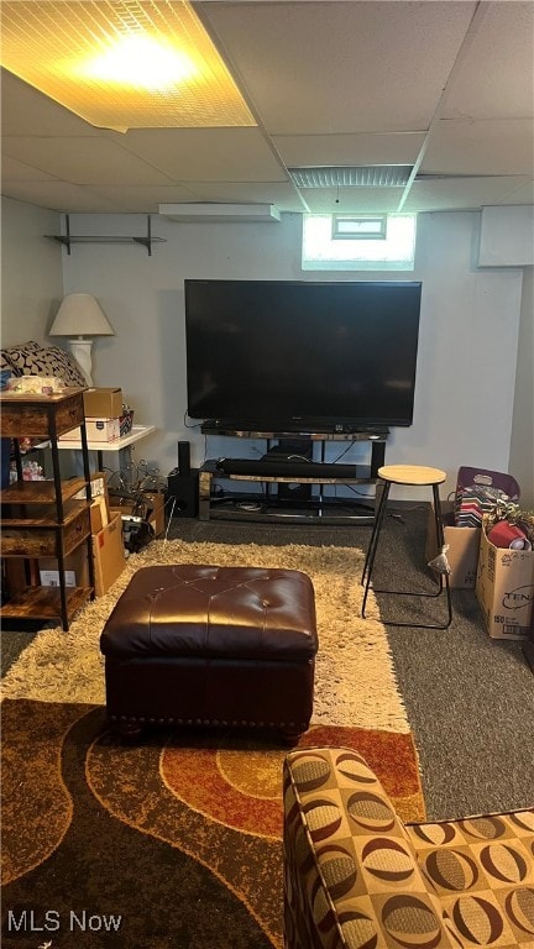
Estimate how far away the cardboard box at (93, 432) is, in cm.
380.9
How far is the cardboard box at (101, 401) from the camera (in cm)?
379.7
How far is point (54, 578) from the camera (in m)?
3.098
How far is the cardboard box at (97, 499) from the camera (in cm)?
330.0
